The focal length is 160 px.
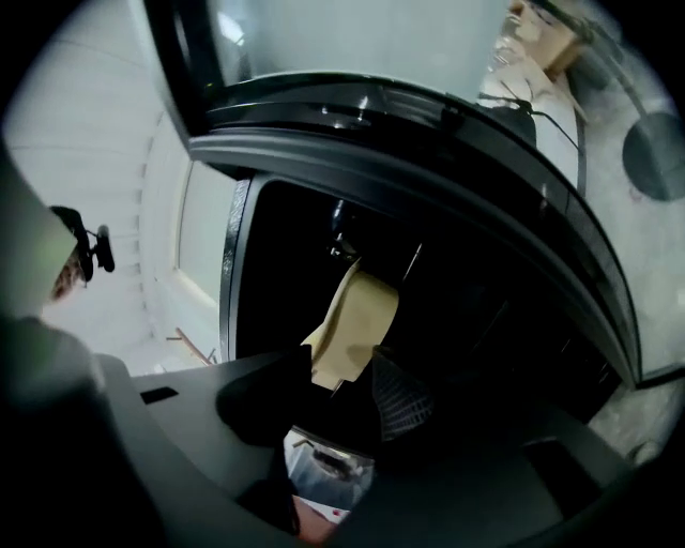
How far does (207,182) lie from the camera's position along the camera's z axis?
35.15 inches

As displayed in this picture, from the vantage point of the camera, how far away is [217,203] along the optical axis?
90.4 cm

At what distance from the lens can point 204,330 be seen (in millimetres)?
935

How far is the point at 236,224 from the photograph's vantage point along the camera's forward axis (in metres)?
0.131

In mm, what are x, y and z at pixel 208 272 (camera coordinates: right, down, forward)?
(-1070, 18, 1052)

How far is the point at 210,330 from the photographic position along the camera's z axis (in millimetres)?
911

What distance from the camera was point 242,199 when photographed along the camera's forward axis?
0.123 meters

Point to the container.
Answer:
(360, 309)

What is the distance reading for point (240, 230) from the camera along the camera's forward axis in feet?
0.432

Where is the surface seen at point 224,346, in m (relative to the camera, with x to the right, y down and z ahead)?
(-0.168, 0.107, 0.184)

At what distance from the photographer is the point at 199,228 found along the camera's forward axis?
990 mm
